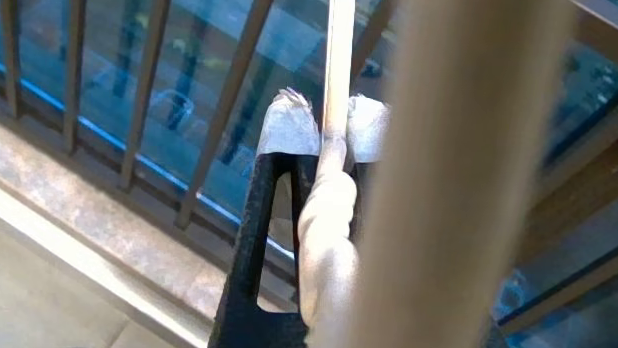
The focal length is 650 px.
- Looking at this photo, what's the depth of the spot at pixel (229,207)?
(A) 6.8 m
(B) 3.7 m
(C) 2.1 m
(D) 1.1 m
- D
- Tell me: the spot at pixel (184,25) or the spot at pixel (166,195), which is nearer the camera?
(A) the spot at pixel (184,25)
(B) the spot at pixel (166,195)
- A
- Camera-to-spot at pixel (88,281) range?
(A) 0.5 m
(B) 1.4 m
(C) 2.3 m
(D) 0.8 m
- B
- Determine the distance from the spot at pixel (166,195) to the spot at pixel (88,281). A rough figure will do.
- 0.3 m
